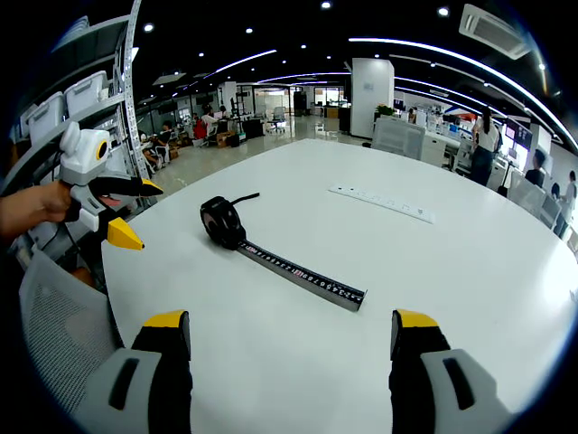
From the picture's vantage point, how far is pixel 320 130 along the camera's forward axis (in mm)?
5041

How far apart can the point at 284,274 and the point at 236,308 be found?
0.089 m

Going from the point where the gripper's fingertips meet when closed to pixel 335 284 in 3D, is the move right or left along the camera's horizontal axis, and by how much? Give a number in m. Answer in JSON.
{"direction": "right", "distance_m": 0.056}

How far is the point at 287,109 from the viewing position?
213.71 inches

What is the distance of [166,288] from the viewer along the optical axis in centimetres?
25.9

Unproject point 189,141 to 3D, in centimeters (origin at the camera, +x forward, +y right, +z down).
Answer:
(468.4, -304.7, -242.5)

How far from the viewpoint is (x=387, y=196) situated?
0.477 meters

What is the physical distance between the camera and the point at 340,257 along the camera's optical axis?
312mm

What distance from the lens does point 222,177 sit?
63.3 cm

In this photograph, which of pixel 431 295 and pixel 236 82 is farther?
pixel 236 82

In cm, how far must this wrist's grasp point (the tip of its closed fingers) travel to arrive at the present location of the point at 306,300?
13.2

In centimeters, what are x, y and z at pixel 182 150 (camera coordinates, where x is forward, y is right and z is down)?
(459.4, -316.9, -211.4)

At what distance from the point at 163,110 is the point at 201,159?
3103mm

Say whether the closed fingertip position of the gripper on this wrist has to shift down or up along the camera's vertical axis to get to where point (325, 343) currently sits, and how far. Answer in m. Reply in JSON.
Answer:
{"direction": "down", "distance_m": 0.082}

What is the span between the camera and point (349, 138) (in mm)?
4333

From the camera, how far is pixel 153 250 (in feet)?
1.103

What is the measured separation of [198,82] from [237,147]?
346.6 centimetres

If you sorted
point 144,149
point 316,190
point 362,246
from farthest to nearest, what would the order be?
point 144,149
point 316,190
point 362,246

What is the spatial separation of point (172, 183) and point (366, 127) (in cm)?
479.4

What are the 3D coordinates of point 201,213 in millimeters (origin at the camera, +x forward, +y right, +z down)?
(329, -169, -18)

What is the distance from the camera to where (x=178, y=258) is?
31.9cm

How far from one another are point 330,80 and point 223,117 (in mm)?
3568

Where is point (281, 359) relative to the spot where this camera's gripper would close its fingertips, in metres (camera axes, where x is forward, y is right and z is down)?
(0.055, -0.017, 0.095)

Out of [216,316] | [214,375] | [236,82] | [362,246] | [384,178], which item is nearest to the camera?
[214,375]

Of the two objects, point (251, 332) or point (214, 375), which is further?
point (251, 332)

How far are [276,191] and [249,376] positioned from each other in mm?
444

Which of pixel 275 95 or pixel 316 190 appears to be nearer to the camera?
pixel 316 190
